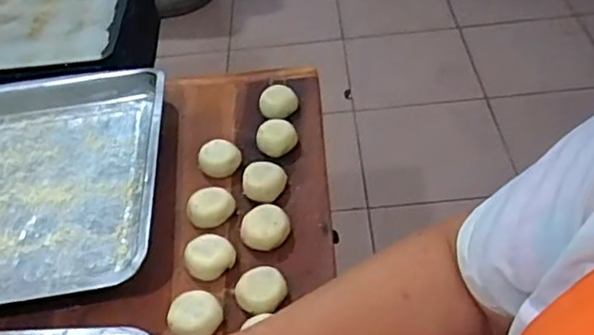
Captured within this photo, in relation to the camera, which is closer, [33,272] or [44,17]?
[33,272]

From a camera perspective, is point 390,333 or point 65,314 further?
point 65,314

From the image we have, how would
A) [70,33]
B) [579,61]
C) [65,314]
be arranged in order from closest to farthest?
[65,314] < [70,33] < [579,61]

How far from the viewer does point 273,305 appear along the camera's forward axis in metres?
0.632

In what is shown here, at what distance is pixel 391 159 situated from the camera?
1.664 m

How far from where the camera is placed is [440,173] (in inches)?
64.05

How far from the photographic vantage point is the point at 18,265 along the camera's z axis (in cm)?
72.3

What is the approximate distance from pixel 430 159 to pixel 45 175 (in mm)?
1076

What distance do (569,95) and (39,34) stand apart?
4.367 feet

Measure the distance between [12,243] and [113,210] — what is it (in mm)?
122

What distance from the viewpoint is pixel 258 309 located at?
632mm

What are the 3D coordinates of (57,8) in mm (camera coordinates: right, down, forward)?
(-466, -308, 1240)

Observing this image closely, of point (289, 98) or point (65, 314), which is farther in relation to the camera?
point (289, 98)

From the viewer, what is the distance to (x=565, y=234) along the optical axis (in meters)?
0.312

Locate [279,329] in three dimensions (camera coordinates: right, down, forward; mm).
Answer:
(-10, 98, 378)

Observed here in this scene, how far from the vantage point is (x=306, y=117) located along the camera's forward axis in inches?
33.60

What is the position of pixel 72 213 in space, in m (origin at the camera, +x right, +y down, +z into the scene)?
(-0.275, 0.057, 0.778)

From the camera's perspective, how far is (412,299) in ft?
1.359

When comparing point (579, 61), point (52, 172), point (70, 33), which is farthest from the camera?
point (579, 61)

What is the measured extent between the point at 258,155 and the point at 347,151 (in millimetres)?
899

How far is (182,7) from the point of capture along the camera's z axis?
7.953ft

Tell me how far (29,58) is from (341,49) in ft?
3.984

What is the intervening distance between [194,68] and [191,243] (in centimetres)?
164.1
